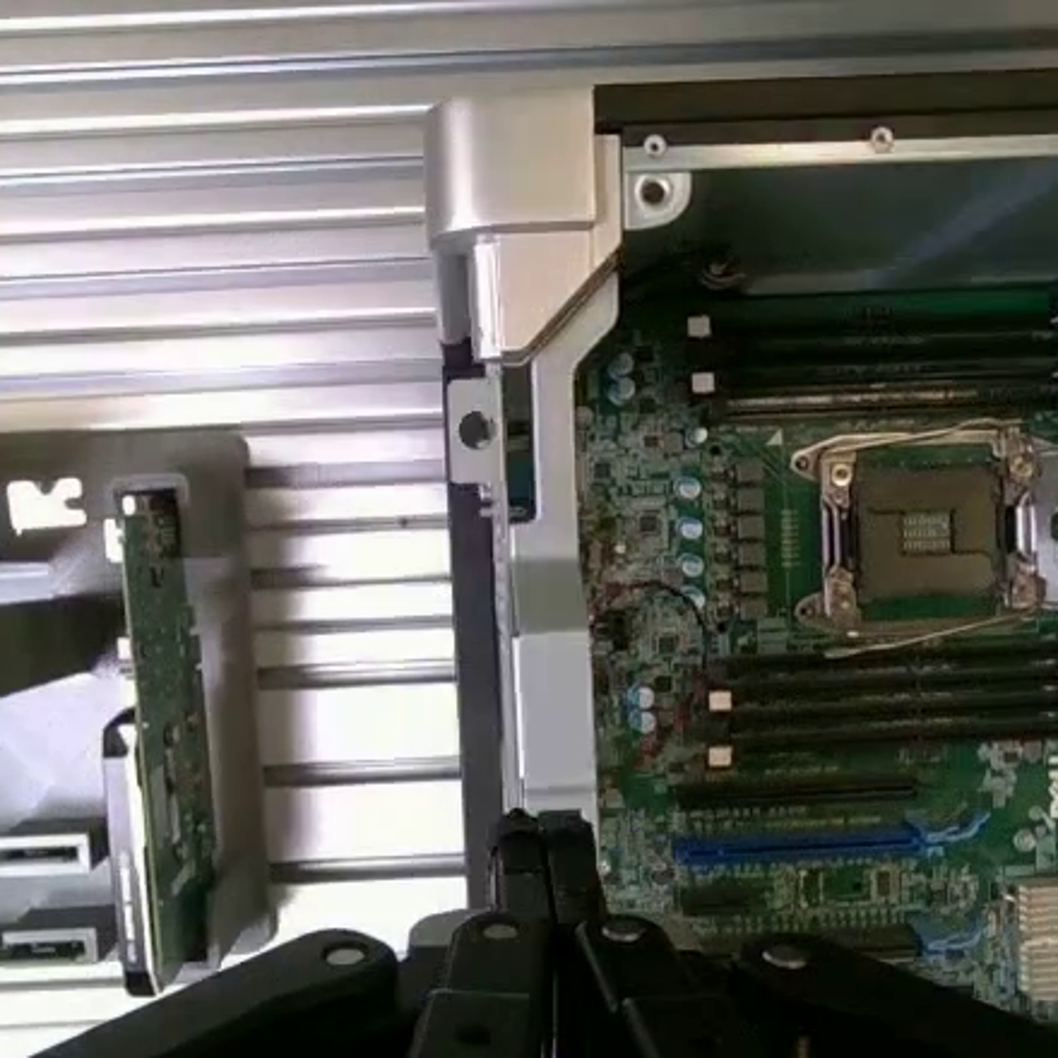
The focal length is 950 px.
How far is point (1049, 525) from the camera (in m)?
0.349
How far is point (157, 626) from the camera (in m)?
0.311
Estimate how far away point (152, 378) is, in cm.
37.3
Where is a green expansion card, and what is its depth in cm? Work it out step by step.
Location: (159, 746)
Endpoints: (134, 492), (174, 977)
Apparent size = sqrt((174 - 134)^2 + (977 - 492)^2) = 487 px
Physical size: about 16.2 cm
Distance from the camera = focal length * physical size / apparent size = 950 * 16.2 / 487 = 31.6 cm
